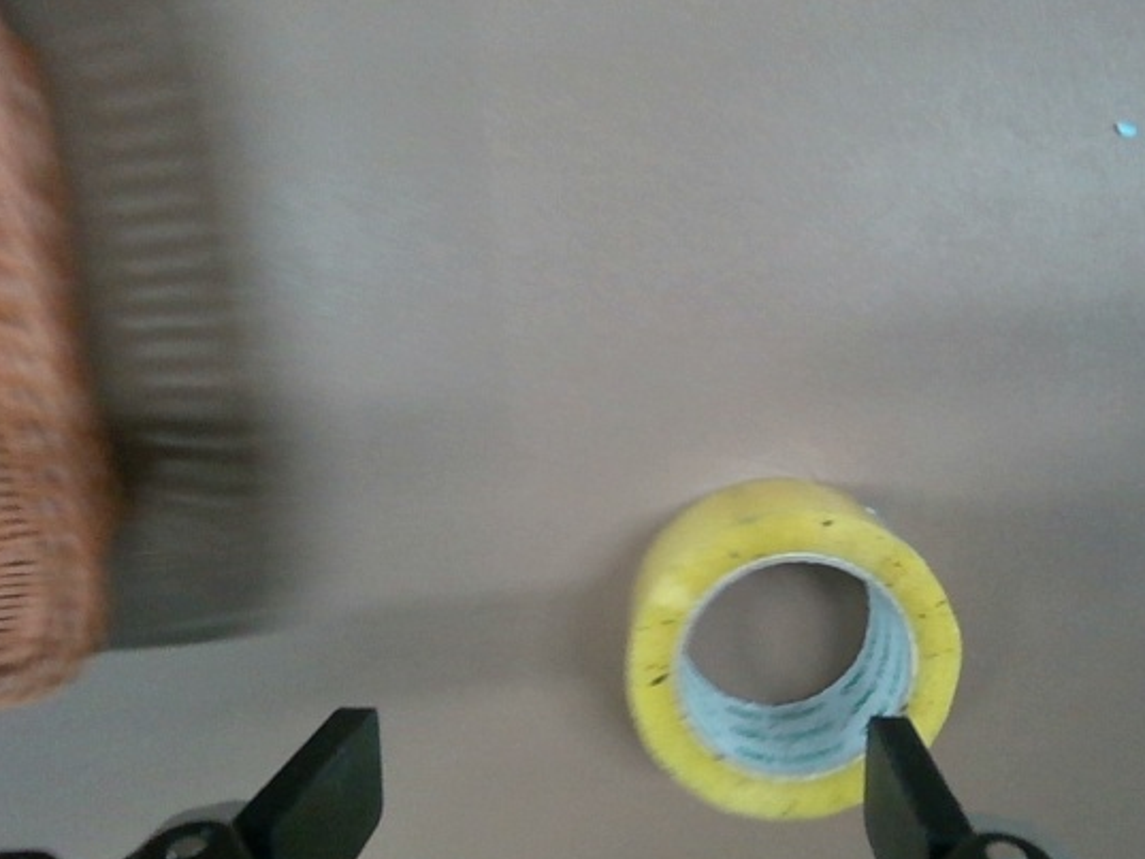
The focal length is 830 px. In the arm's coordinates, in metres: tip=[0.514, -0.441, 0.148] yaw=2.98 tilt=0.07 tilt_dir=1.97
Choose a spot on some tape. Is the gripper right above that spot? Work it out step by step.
Tape: at (794, 649)
Spot straight below the gripper: (633, 554)
Error right in the picture: about 0.061 m
Error up in the picture: about -0.040 m
Picture right, in the arm's axes = (cos(yaw), sin(yaw)) = (cos(2.98), sin(2.98)) = (-0.987, 0.161)
Picture up, in the arm's axes = (-sin(yaw), cos(yaw)) = (-0.161, -0.987)
Move = error right * picture right + error up * picture up = 0.061 * (-0.987, 0.161) + (-0.040) * (-0.161, -0.987) = (-0.054, 0.049) m
New position = tip + move = (0.514, -0.441) + (-0.054, 0.049) = (0.460, -0.392) m
Length of the move = sqrt((-0.054)^2 + 0.049^2) = 0.073 m
Lined up (within 0.02 m)? 0.073 >= 0.02, so no
